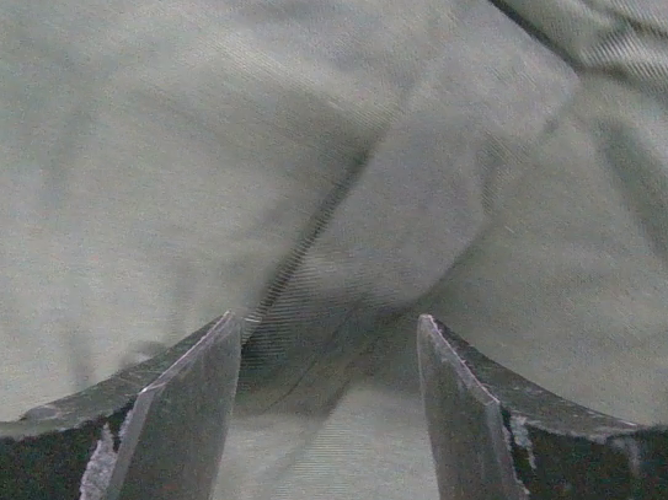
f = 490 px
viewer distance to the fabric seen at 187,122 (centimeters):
16
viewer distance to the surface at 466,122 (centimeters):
15
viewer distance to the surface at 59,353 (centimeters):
18
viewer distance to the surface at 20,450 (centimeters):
5
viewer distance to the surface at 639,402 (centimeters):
17
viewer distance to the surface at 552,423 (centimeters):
7
